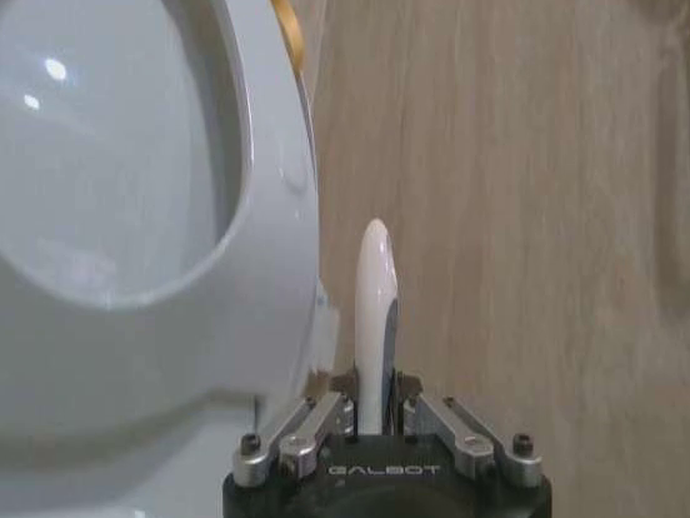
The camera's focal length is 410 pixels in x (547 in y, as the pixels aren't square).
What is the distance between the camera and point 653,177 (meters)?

Approximately 0.467 meters.

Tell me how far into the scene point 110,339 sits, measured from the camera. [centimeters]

I'd say 25.0 centimeters.

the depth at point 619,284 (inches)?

It's 18.4 inches away.

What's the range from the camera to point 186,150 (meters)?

Maybe 0.381 meters.

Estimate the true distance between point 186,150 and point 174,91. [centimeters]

I'd say 4.6 centimeters.

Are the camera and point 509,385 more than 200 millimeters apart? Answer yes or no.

Yes

